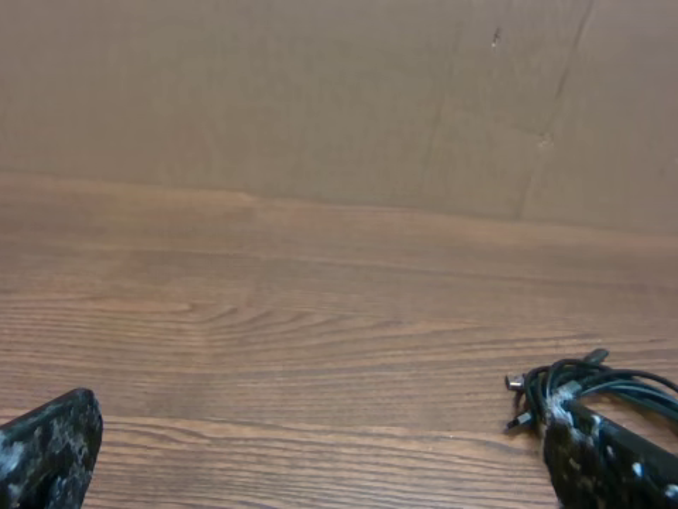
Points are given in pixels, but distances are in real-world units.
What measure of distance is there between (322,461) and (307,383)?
0.209ft

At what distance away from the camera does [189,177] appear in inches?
23.44

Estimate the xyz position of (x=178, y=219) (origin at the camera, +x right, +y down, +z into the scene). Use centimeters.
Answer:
(-18.4, -4.0, 52.1)

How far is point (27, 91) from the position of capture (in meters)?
0.533

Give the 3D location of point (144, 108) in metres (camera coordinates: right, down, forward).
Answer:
(-0.237, -0.178, 0.551)

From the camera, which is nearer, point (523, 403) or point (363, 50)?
point (523, 403)

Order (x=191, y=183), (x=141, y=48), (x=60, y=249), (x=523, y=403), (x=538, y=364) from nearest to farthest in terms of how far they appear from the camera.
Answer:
(x=523, y=403)
(x=538, y=364)
(x=60, y=249)
(x=141, y=48)
(x=191, y=183)

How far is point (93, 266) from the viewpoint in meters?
0.422

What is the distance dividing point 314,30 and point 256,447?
17.63 inches

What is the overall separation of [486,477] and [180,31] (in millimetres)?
529

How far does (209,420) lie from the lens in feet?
0.961

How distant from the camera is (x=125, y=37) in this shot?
1.684 ft

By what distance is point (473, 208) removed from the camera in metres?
0.640

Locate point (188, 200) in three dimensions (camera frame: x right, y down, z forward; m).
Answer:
(-0.188, -0.068, 0.570)

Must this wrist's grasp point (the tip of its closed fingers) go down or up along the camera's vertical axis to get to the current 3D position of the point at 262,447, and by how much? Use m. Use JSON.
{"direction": "down", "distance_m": 0.085}

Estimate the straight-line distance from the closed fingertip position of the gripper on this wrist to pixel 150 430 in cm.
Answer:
22.9

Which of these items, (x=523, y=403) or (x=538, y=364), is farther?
(x=538, y=364)

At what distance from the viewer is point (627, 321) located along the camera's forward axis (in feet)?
1.498

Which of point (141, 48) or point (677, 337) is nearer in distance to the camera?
point (677, 337)

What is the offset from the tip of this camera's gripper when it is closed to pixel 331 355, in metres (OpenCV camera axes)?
(-0.003, 0.045, 0.266)

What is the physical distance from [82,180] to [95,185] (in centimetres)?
2.8

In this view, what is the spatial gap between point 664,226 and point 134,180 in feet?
2.446

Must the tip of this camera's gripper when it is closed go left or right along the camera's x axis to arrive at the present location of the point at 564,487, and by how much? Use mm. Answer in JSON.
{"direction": "right", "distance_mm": 47}

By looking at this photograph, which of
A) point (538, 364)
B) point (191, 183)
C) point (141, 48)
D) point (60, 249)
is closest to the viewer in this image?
point (538, 364)

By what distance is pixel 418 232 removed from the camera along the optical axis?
0.574 meters

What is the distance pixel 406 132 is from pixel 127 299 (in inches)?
15.09

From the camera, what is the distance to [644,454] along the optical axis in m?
0.070
